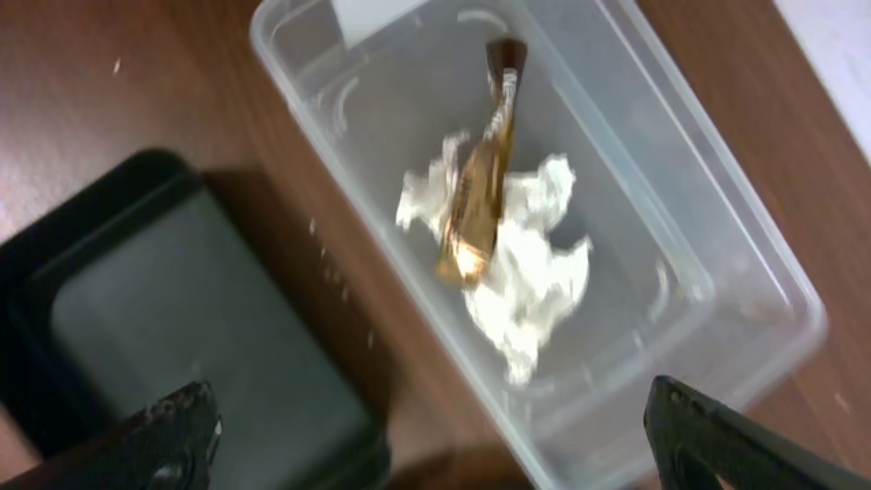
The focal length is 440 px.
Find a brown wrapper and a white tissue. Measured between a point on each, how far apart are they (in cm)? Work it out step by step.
Brown wrapper: at (477, 206), depth ≈ 30.4 cm
White tissue: at (527, 294), depth ≈ 31.3 cm
Gap in the image plane ≈ 7.2 cm
Depth gap = 31.3 − 30.4 = 0.9 cm
Distance = √(gap in the image plane² + depth gap²) = √(7.2² + 0.9²) = 7.3 cm
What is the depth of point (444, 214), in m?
0.304
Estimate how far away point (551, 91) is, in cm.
34.0
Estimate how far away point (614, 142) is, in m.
0.335
